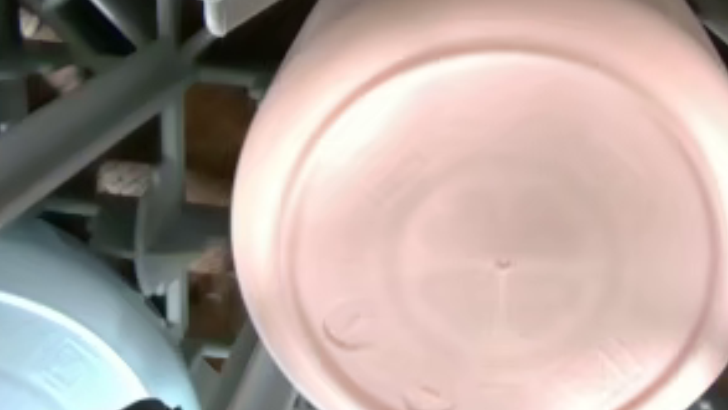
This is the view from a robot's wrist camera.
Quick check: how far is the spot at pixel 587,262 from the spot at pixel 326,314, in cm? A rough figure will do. 3 cm or so.
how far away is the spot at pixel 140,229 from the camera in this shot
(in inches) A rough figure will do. The camera is 8 in from the spot at pixel 140,229.
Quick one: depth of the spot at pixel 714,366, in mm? Estimated at 83 mm.
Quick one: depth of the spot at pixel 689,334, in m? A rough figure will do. I'd estimate 0.08 m.
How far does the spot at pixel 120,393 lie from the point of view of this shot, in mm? About 153 mm.
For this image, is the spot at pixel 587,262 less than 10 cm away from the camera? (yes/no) yes
